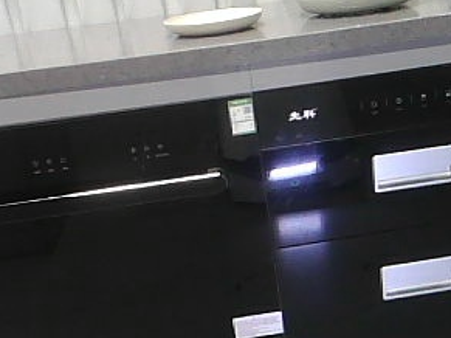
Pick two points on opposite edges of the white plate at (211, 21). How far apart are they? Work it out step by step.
Actual span ≈ 17.1 cm
Edges: (168, 27), (259, 16)
Span in pixels = √((259 - 168)² + (27 - 16)²) = 92 px
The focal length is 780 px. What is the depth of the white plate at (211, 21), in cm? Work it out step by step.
Depth = focal length × actual span / span in pixels = 780 × 17.1 / 92 = 145.0 cm
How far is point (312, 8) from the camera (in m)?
1.50
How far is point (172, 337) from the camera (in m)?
1.56
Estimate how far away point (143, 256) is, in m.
1.48
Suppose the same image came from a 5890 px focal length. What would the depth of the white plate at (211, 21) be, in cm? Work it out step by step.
Depth = focal length × actual span / span in pixels = 5890 × 17.1 / 92 = 1094.8 cm
